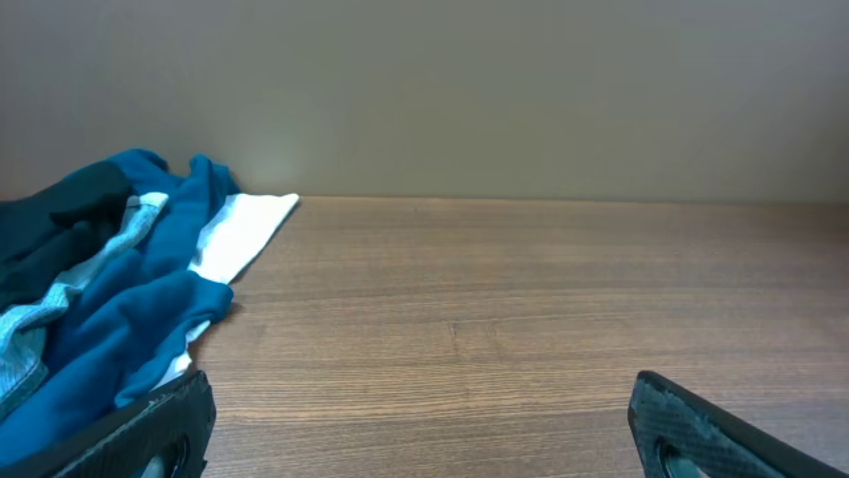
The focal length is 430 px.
For alignment with the cloth at (21, 343), the direction of travel is left.
Centering the tool tip on the dark-blue garment at (116, 339) calls for a sideways translation of 21.0 cm left.
The TCP must translate sideways to align with the black fabric at (60, 223), by 28.1 cm left.
